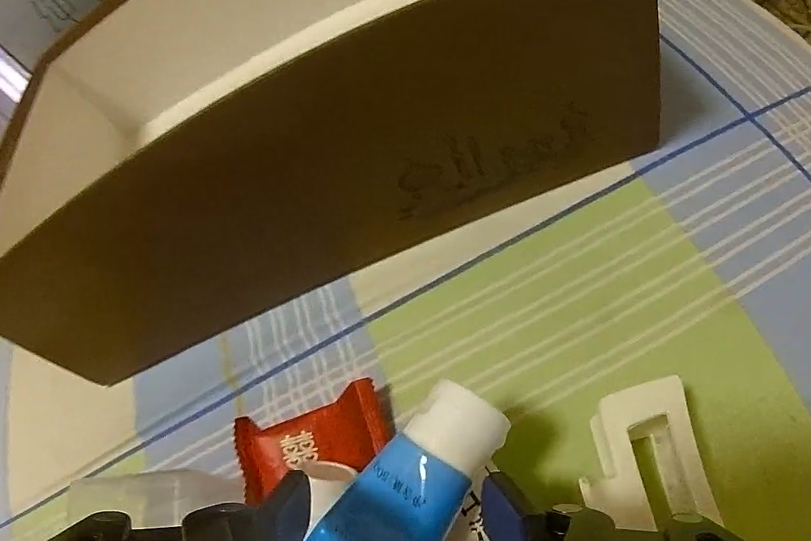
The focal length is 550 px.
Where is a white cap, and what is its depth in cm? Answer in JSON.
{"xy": [455, 426], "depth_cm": 15.8}
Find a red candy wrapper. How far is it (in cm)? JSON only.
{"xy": [349, 432], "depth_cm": 21.8}
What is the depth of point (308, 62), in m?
0.16
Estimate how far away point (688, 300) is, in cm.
20.2
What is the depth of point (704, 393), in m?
0.19
